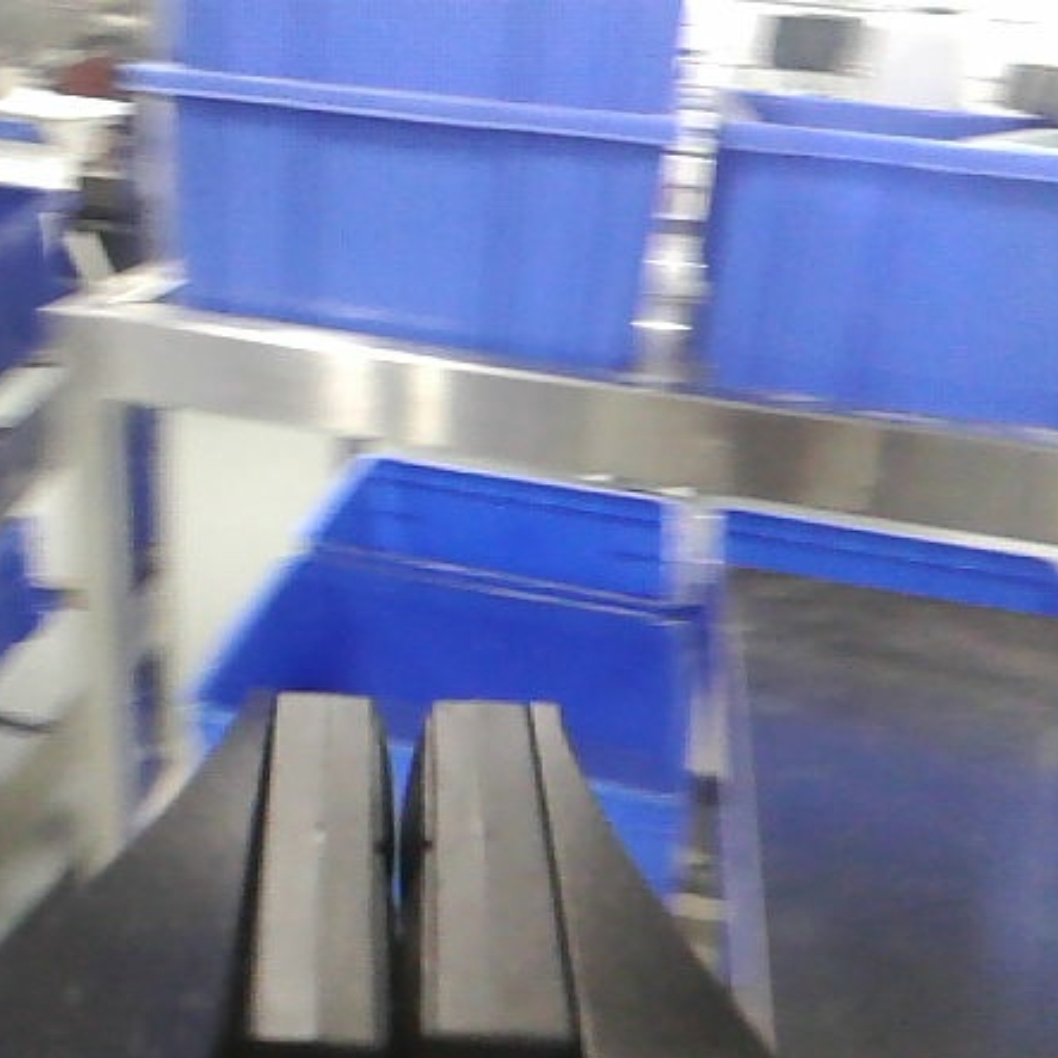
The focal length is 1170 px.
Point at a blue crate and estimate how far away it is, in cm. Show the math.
Position in the image: (471, 225)
Edge pixels: (179, 197), (642, 245)
Apparent size = sqrt((642 - 179)^2 + (245 - 197)^2) = 465 px
True size ≈ 28.8 cm
Depth = focal length * true size / apparent size = 1170 * 28.8 / 465 = 72.5 cm
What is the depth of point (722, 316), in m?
0.706
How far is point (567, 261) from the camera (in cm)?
71.2
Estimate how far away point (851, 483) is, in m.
0.707
